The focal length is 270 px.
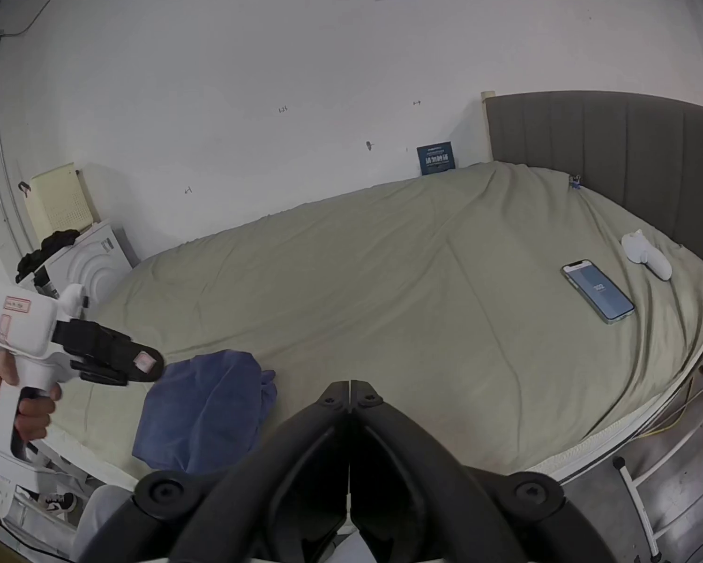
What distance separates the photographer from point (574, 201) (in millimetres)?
500

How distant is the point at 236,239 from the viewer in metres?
1.00

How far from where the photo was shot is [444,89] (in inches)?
39.15

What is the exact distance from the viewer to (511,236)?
49.3 centimetres

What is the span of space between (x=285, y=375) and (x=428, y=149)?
3.964 ft

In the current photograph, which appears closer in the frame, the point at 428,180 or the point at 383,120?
the point at 428,180

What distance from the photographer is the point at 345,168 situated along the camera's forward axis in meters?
1.21

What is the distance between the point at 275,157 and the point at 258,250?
62.4cm

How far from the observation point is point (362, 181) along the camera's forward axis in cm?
124.4

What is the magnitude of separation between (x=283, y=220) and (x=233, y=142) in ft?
1.77

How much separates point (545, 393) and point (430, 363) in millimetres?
150

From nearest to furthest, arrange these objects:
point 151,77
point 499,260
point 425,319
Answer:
1. point 425,319
2. point 499,260
3. point 151,77

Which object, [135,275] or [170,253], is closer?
[135,275]

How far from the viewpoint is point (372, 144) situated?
1151mm

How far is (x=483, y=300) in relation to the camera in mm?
382

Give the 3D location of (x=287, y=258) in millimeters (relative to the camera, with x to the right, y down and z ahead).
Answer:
(-168, -59, 687)

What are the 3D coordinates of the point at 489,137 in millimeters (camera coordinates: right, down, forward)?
(655, -669, 1021)

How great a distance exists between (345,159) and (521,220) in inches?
35.59

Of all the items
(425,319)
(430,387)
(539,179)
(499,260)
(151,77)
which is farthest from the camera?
(151,77)

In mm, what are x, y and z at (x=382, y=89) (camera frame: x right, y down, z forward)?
(145, -878, 1006)

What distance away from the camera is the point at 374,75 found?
3.183 feet

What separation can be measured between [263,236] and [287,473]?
0.94 meters

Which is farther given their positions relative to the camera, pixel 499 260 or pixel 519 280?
pixel 499 260
